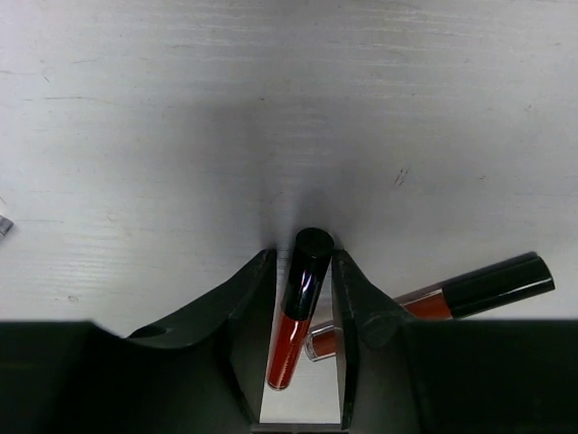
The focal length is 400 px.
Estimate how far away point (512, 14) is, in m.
0.095
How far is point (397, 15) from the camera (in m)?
0.095
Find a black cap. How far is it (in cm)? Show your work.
Location: (513, 280)
Edge pixels: (447, 302), (547, 269)
Size in pixels = √((547 - 447)² + (302 - 269)²) = 105 px
Real size ≈ 3.8 cm
Distance from the camera = focal length · real size / size in pixels = 400 · 3.8 / 105 = 14.5 cm
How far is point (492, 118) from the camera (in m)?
0.113
